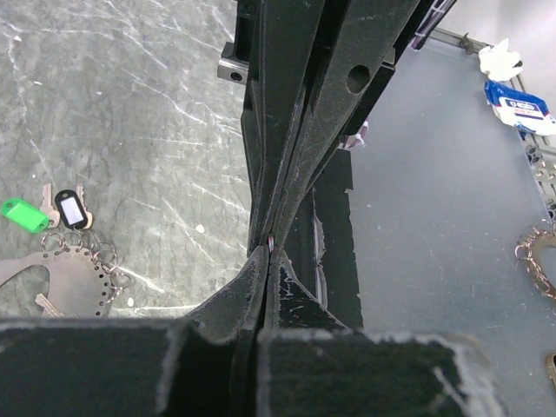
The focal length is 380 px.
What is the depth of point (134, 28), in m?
0.532
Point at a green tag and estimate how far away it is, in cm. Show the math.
Pixel: (31, 219)
Edges: (4, 202), (46, 228)
Apparent size = sqrt((46 - 4)^2 + (228 - 202)^2) = 49 px
Real size: about 5.0 cm
Depth = focal length * real size / apparent size = 380 * 5.0 / 49 = 38.8 cm
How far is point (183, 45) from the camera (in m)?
0.546
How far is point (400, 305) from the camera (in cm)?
46.4
